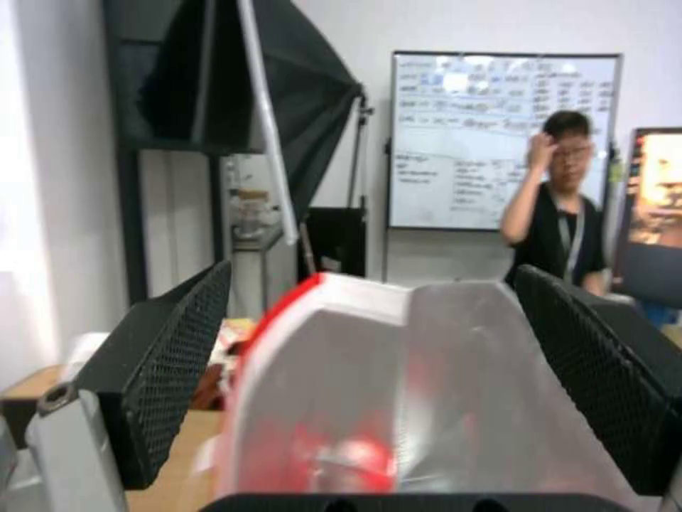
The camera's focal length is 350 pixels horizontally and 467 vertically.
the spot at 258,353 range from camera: 0.28 m
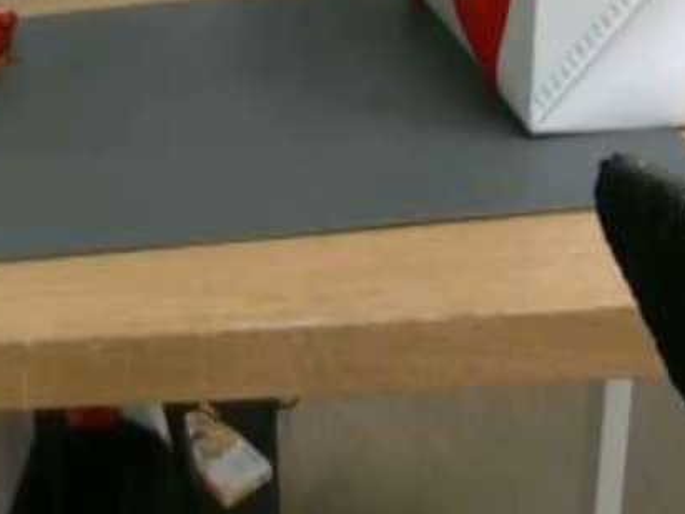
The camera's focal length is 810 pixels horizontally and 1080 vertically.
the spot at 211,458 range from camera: 1.37 m
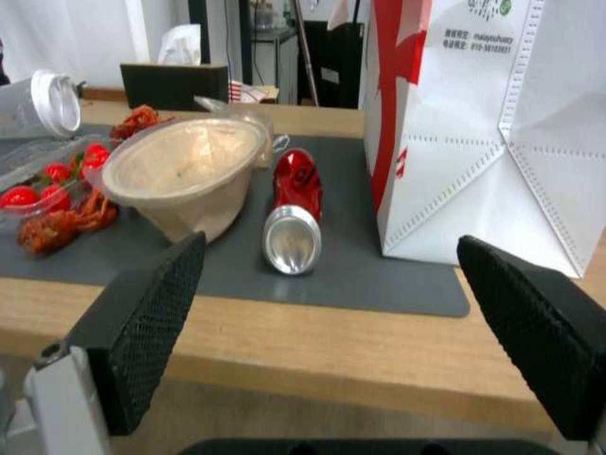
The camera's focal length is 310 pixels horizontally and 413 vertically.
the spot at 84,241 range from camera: 0.33 m
